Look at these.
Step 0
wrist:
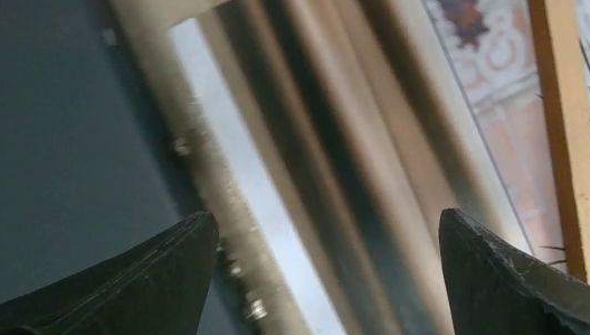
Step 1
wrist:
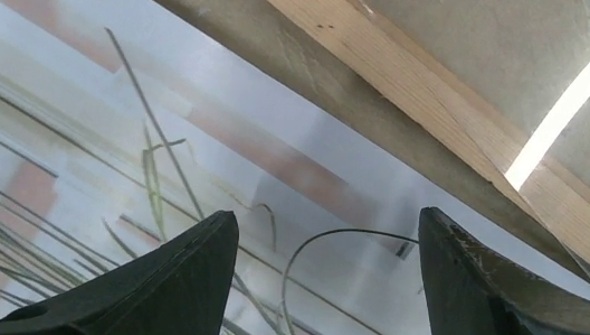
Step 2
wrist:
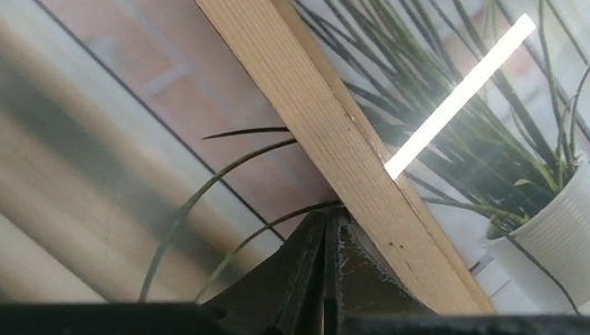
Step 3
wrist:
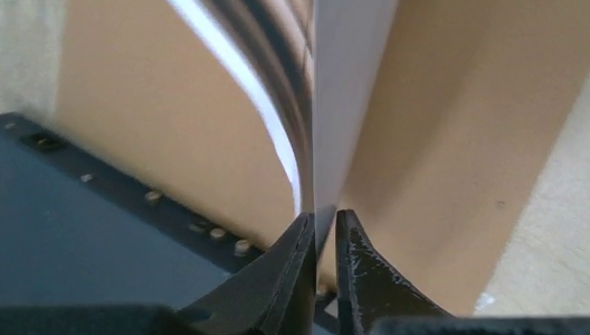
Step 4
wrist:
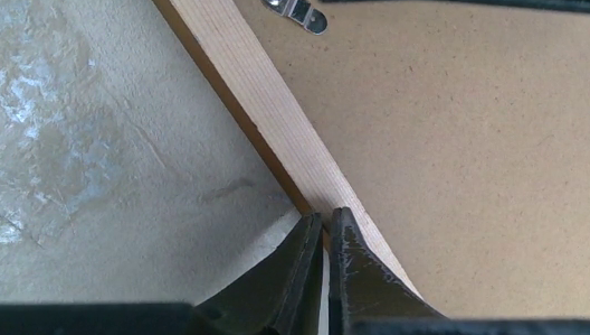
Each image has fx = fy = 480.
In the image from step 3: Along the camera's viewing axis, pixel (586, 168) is twenty-five centimetres out.
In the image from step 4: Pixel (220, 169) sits sixteen centimetres from the camera.
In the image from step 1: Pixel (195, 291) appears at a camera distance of eleven centimetres.
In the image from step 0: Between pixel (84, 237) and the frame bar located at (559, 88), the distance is twenty-five centimetres.
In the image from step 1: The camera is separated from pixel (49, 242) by eighteen centimetres.
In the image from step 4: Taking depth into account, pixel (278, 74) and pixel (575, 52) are fourteen centimetres apart.
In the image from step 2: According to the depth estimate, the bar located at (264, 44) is twelve centimetres from the camera.
